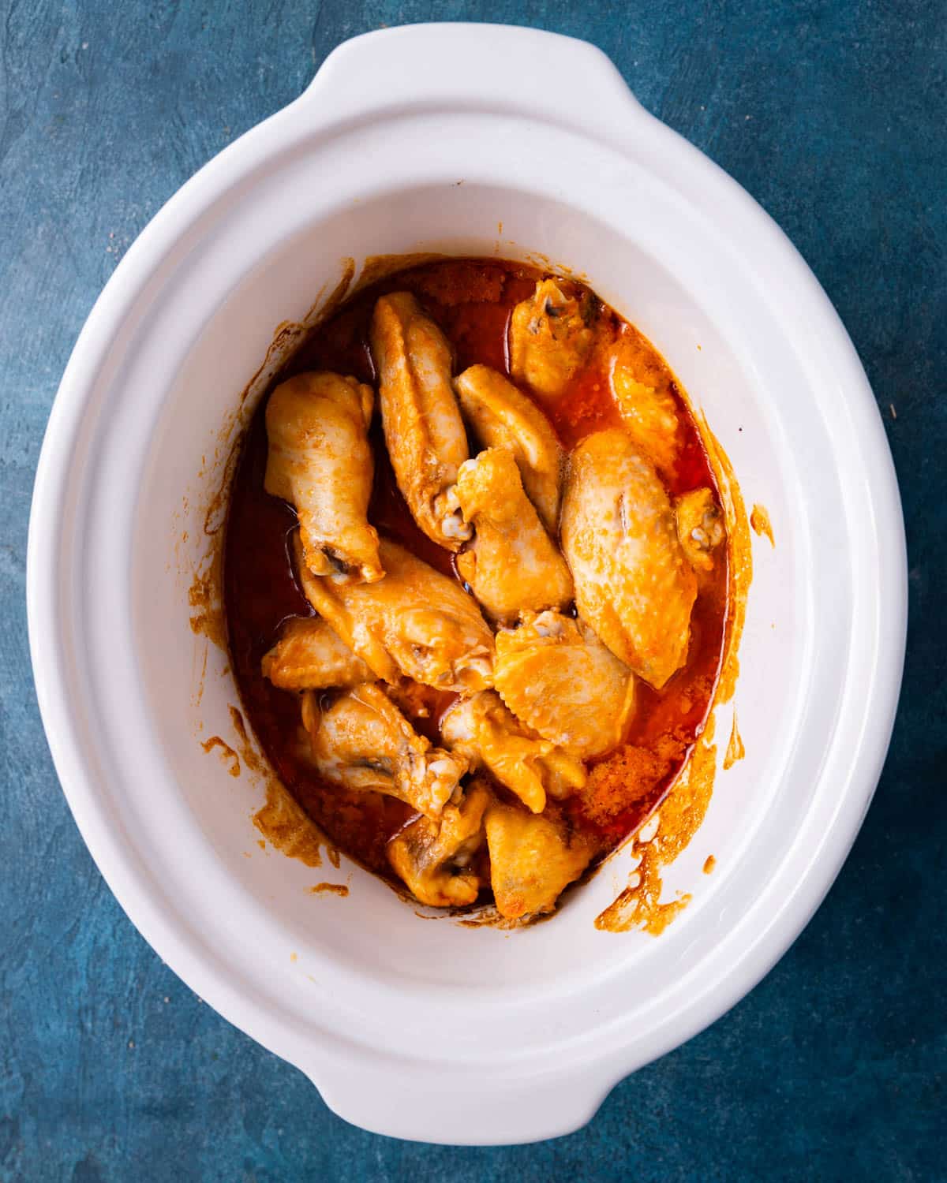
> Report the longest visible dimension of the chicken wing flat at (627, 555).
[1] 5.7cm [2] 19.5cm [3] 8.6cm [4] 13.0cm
3
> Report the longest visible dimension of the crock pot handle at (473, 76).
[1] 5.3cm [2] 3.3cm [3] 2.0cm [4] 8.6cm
4
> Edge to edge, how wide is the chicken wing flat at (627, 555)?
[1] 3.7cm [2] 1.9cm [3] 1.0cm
1
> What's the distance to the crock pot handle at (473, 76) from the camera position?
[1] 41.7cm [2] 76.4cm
1
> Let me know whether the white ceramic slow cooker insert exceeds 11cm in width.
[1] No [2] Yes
2
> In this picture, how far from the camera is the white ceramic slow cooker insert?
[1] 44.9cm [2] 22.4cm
1
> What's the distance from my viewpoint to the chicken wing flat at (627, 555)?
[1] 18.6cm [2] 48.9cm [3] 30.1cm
2
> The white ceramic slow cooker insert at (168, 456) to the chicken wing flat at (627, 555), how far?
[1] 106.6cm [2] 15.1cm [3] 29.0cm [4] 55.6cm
2
